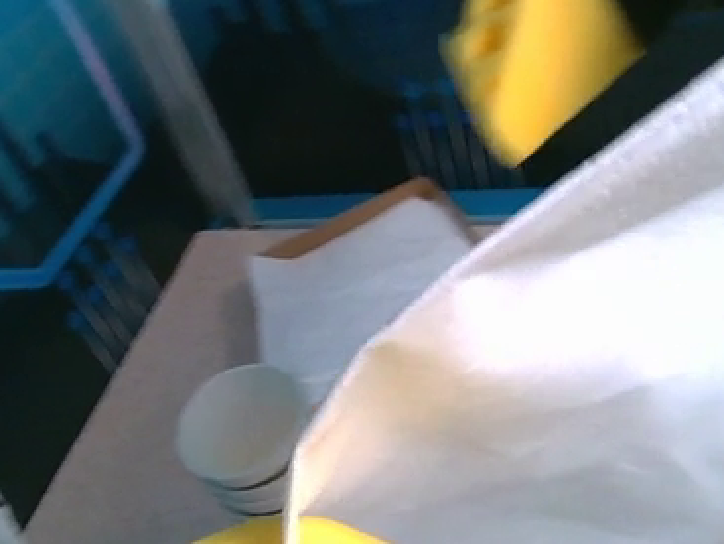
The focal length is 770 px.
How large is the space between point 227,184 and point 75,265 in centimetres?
25.9

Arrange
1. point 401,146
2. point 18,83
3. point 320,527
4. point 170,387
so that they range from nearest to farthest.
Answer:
point 320,527 < point 18,83 < point 170,387 < point 401,146

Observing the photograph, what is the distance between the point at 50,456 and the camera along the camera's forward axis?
724mm

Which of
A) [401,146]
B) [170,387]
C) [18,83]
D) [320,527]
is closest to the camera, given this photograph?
[320,527]

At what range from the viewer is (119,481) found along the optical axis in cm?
70.2

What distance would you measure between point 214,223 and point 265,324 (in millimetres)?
311

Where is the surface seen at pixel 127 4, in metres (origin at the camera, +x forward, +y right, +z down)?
(0.799, -0.251, -0.286)

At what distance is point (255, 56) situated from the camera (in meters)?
0.834

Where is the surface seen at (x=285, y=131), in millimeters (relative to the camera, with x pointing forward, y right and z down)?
(900, -92, -165)

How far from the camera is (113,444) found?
0.739 metres

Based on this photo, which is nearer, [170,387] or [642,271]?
[642,271]

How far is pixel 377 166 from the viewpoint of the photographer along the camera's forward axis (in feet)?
2.954

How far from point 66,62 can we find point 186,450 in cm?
45.3

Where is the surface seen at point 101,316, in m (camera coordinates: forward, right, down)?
(0.792, -0.277, 0.047)

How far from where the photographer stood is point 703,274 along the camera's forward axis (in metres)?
0.107

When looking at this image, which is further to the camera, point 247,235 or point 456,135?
point 247,235

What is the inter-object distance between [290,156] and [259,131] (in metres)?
0.049

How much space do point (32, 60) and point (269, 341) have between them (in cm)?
34.9

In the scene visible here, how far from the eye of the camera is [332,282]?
0.760 m

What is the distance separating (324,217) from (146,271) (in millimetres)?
228

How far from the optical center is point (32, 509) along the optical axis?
2.304 feet

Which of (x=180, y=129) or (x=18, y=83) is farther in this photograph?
(x=180, y=129)

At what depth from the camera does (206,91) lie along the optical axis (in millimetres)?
886
